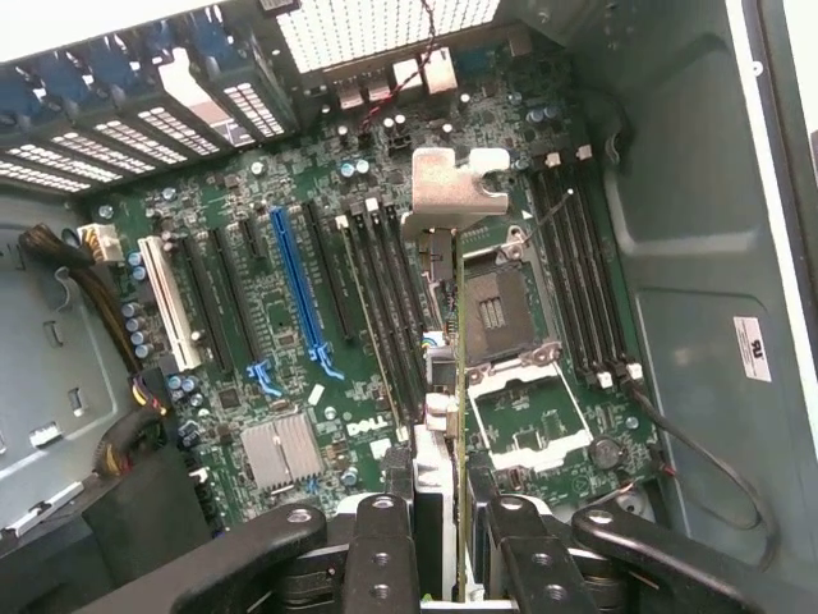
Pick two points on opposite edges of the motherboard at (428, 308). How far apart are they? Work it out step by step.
Physical size: about 30.4 cm
Edge pixels: (171, 397), (615, 245)
Size in the image = sqrt((615 - 171)^2 + (397 - 245)^2) = 469 px
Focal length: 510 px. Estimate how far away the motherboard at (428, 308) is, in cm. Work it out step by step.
Depth = focal length * physical size / size in the image = 510 * 30.4 / 469 = 33.1 cm
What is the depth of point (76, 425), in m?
0.263
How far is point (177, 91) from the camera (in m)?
0.216
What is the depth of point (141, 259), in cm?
31.2
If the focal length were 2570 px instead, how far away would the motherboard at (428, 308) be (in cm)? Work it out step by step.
Depth = focal length * physical size / size in the image = 2570 * 30.4 / 469 = 166.6 cm
